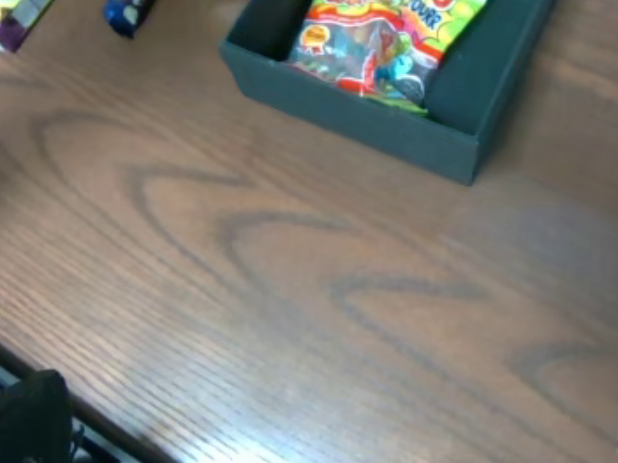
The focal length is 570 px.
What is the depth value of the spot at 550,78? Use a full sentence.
The picture puts the spot at 550,78 at a depth of 43.9cm.
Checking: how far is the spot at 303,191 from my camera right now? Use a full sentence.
The z-distance from the camera to the spot at 303,191 is 44.6cm.
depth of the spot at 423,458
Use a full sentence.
In this image, the depth of the spot at 423,458 is roughly 37.5cm.
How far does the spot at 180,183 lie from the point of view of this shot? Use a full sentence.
The estimated depth of the spot at 180,183 from the camera is 46.7cm.
